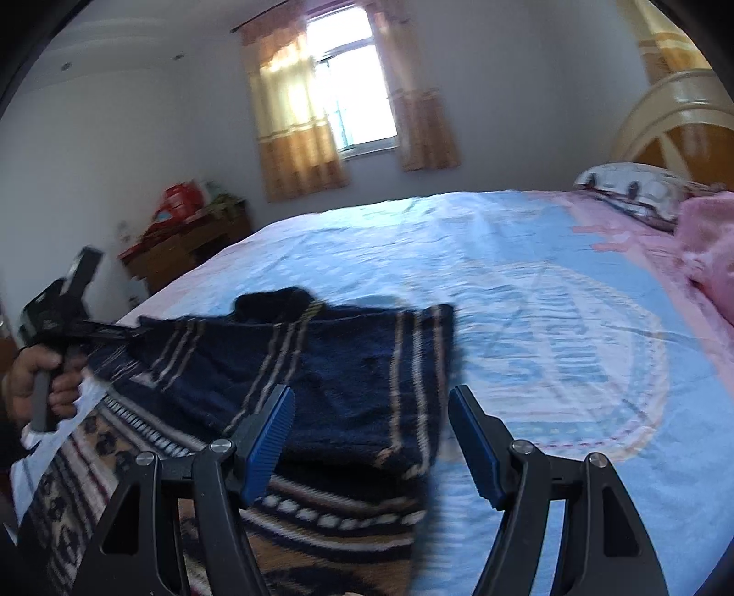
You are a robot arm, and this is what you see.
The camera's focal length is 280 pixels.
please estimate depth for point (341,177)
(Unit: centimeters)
about 196.6cm

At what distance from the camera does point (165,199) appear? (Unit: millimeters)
about 1935mm

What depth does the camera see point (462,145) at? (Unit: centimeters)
about 165.4cm

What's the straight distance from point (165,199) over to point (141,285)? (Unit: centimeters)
about 88.4cm

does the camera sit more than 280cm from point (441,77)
no

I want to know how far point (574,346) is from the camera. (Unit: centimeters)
about 21.8cm

